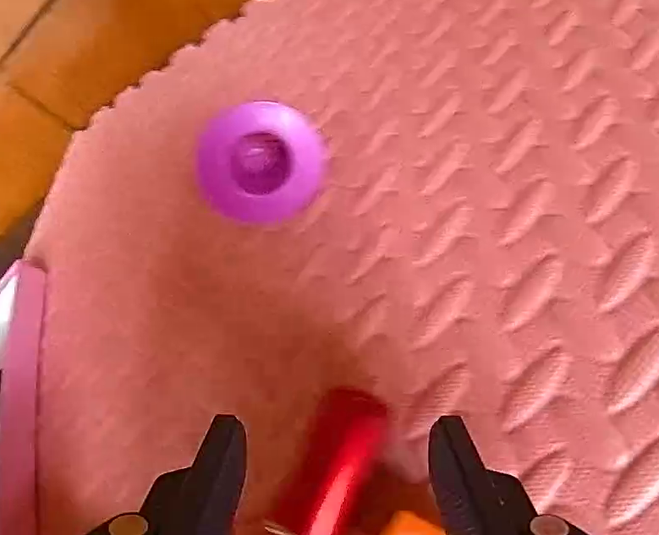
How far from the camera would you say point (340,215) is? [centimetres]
Approximately 22.5 cm.

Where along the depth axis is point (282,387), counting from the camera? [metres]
Approximately 0.200 m.

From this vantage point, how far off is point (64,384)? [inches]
Approximately 12.0 in.

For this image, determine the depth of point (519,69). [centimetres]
Approximately 20.3 cm.

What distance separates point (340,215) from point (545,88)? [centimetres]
Approximately 10.3 cm.

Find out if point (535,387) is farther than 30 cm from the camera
Nope.

